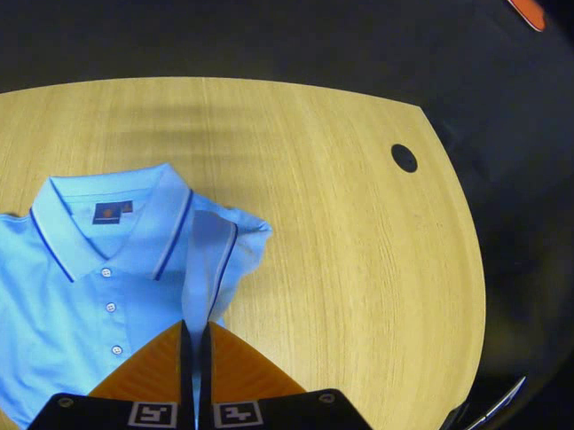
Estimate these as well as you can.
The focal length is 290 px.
Tell me if the point at (x=20, y=122) is farther away than the light blue shirt near (x=64, y=285). True or false? true
The point at (x=326, y=209) to the point at (x=66, y=100), how far, in inches? around 15.4 inches
Which of the point at (x=324, y=72) and the point at (x=334, y=261) is the camera farther from? the point at (x=324, y=72)
The point at (x=326, y=209) is how far from the camera, in inches? around 13.6 inches
The point at (x=19, y=205) — depth, in inches? around 8.1 inches
camera to the point at (x=66, y=100) distance pls
Report lengths in inches. around 10.8 inches
I want to know how far the point at (x=157, y=88) is from the camera. Report lengths in inches. around 13.1 inches
In three-dimensional space, how far apart are the point at (x=19, y=205) and the light blue shirt near (x=64, y=285), in inches? around 4.9 inches
